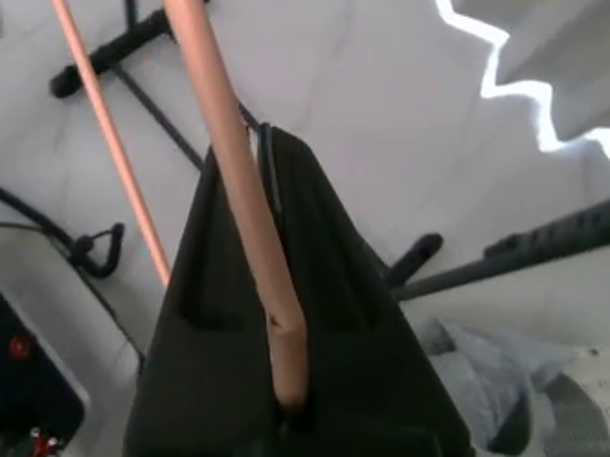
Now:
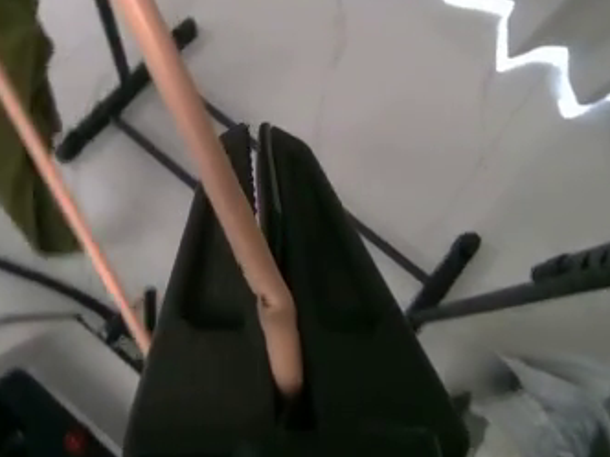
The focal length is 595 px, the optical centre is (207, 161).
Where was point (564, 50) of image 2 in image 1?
[549, 87]
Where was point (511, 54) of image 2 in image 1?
[498, 82]
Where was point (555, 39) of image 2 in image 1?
[542, 75]
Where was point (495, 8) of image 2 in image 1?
[489, 36]
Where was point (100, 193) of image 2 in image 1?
[87, 132]
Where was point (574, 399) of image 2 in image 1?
[501, 364]
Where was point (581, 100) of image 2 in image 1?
[560, 136]
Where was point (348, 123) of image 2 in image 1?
[336, 112]
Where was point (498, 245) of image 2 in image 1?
[457, 249]
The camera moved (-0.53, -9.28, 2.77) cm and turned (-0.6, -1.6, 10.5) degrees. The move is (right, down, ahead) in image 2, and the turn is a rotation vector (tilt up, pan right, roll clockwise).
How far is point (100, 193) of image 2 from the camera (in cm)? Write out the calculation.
Same point in image 1: (87, 132)
Lens distortion: small
With the camera's turn undone = (87, 132) rotated by (0.6, 1.6, -10.5) degrees = (100, 147)
Shift in y = 147 − 193 = -46 px
Pixels from centre = 147 − 161 = -14 px
Depth = (focal length × move down − pixels from centre × move ahead) ÷ shift = (595 × (-9.28) − (-14) × 2.77) ÷ (-46) = (-5521.6 − (-38.78)) ÷ (-46) = -5482.82 ÷ (-46) = 119.2 cm
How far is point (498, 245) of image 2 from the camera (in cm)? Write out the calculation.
Same point in image 1: (457, 249)
Lens distortion: small
With the camera's turn undone = (457, 249) rotated by (0.6, 1.6, -10.5) degrees = (488, 195)
Shift in y = 195 − 245 = -50 px
Pixels from centre = 195 − 161 = 34 px
Depth = (focal length × move down − pixels from centre × move ahead) ÷ shift = (595 × (-9.28) − 34 × 2.77) ÷ (-50) = (-5521.6 − 94.18) ÷ (-50) = -5615.78 ÷ (-50) = 112.3 cm
